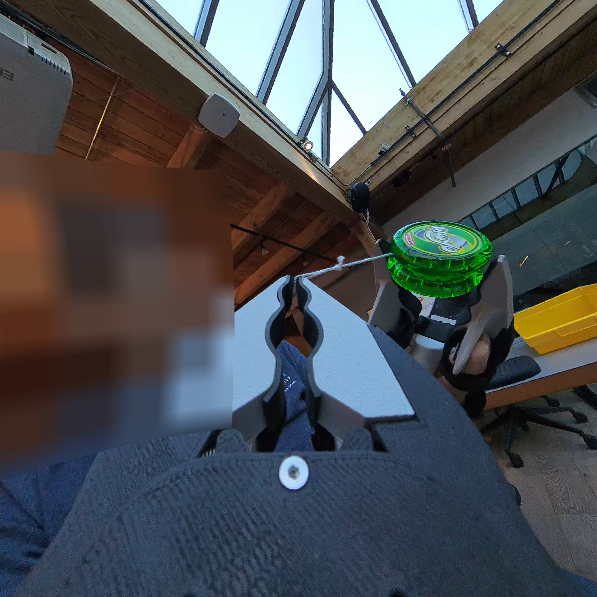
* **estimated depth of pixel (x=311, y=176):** 9.1 ft
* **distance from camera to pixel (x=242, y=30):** 8.8 ft
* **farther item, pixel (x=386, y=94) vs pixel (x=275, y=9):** pixel (x=386, y=94)
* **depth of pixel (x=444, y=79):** 10.9 ft
